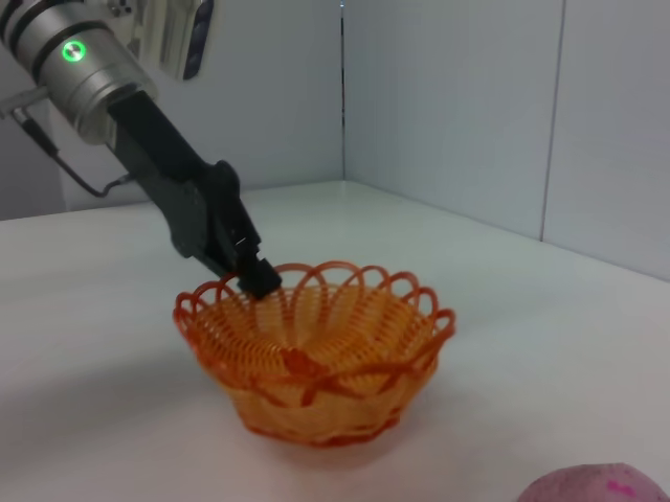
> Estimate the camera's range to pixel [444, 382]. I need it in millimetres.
382
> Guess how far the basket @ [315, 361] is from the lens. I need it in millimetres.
362
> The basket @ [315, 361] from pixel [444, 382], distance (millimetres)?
81
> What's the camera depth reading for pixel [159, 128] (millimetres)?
329
